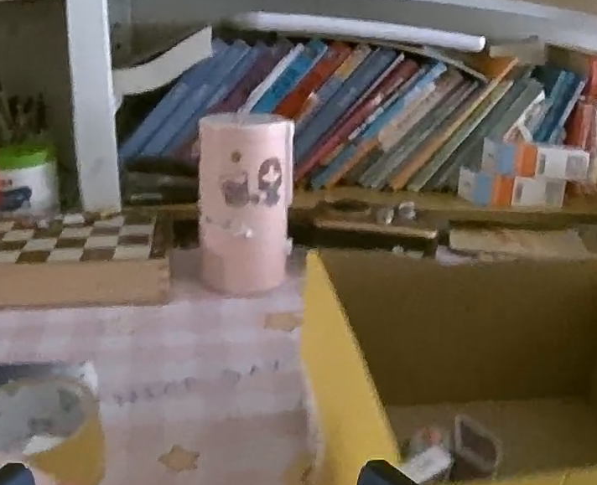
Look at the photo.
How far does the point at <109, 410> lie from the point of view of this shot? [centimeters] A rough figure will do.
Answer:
40 cm
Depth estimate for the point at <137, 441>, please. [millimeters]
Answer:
377 mm
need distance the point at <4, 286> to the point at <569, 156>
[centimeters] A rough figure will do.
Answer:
70 cm
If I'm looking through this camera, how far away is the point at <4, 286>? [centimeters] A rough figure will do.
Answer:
53 cm
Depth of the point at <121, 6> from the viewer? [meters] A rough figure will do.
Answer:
0.84 m
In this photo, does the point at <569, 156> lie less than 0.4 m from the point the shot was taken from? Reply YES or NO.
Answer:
NO
